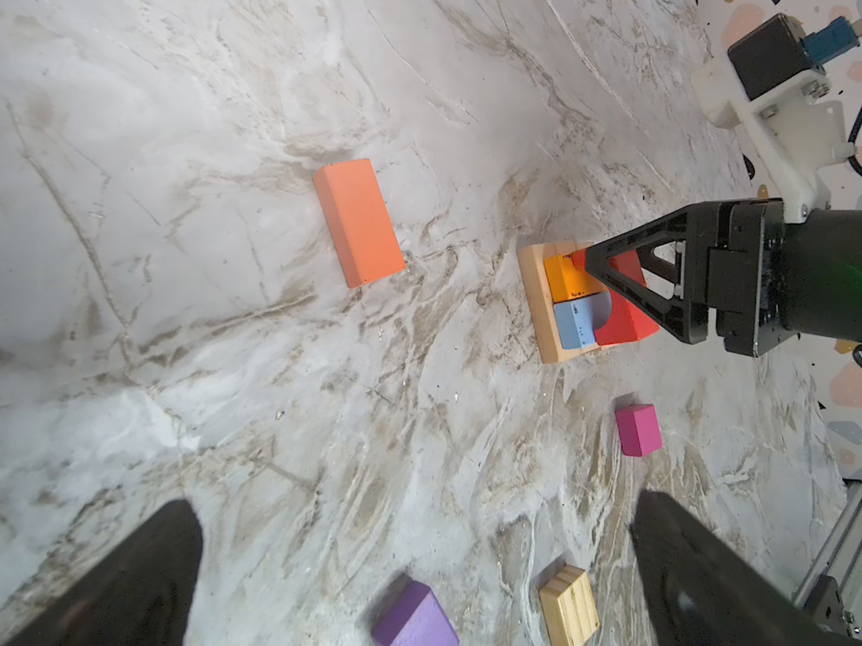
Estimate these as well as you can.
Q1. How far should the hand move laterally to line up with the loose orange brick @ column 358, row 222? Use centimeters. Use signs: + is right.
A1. -3.0

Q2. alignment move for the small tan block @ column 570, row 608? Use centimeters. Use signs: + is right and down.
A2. (8.6, 20.1)

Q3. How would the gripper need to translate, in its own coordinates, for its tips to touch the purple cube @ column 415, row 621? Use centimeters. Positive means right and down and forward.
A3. (-0.2, 14.5, 6.1)

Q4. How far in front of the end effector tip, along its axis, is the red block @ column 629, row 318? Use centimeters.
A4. 19.0

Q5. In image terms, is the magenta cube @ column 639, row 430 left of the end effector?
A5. No.

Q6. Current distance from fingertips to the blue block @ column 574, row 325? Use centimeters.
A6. 23.6

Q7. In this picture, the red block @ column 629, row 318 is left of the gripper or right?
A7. right

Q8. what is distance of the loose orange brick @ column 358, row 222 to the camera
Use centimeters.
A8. 24.5

